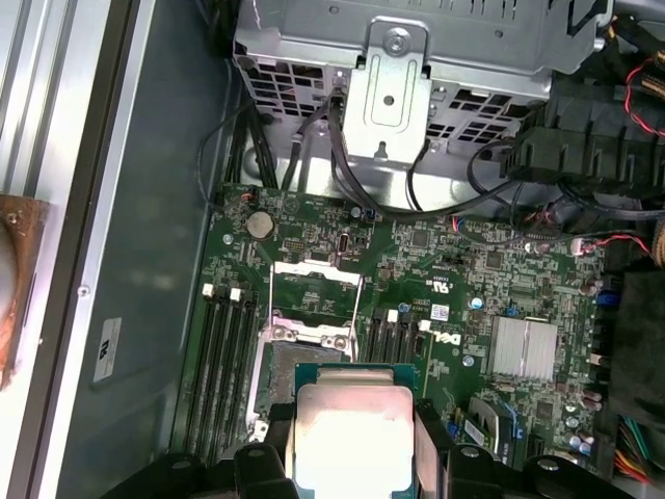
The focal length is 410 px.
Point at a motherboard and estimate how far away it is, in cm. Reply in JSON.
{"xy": [310, 280], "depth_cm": 31.5}
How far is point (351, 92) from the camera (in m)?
0.243
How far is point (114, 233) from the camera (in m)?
0.177
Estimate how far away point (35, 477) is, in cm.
16.0
